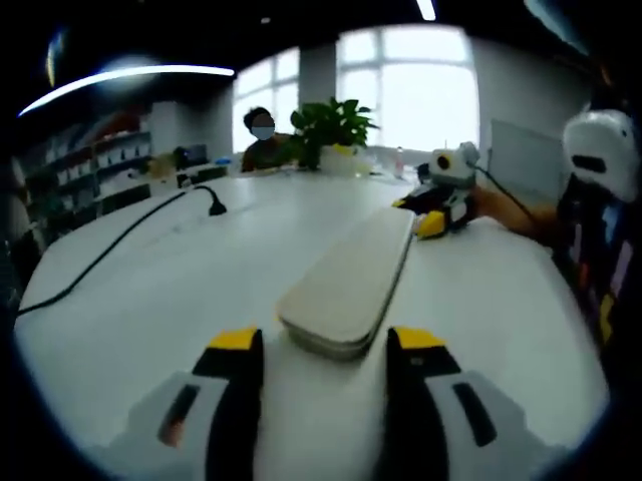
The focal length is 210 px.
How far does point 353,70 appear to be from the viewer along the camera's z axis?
2220 mm

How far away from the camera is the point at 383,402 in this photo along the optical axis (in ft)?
0.26

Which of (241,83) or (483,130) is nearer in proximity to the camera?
(483,130)

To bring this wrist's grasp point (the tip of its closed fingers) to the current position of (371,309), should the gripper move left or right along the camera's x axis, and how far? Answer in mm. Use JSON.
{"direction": "right", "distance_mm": 28}

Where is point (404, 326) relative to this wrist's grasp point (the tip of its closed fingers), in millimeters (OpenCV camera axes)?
(56, 11, 7)

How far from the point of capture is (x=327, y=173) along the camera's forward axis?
91.2 cm

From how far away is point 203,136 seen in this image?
4.12m

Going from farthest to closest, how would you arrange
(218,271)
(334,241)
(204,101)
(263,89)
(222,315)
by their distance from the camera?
(204,101), (263,89), (334,241), (218,271), (222,315)

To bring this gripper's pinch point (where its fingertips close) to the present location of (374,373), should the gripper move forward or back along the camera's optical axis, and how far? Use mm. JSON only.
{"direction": "back", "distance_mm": 26}

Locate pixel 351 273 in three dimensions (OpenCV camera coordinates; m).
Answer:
(0.017, 0.025, 0.153)

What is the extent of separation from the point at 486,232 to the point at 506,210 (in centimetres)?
6.5

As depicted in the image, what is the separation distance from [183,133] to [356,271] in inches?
217.03

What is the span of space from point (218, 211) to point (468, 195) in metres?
0.44

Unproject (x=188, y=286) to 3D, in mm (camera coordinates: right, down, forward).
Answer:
(-133, 45, 164)

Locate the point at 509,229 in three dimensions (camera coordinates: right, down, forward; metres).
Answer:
(0.370, -0.018, 0.311)

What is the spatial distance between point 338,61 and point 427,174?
9.196ft

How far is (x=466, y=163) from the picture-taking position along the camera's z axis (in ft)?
0.88

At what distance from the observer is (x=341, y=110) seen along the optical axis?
836 mm

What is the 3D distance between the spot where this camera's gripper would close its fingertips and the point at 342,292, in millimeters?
22

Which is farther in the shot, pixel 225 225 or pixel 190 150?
pixel 190 150

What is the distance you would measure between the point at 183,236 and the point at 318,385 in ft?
0.95

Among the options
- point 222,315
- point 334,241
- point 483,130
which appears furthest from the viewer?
point 483,130

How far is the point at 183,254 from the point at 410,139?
2.69m

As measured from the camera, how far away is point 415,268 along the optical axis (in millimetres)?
201

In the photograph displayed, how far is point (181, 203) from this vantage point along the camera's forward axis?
1.532 feet

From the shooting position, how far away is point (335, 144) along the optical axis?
81.6 cm

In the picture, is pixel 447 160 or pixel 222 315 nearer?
pixel 222 315
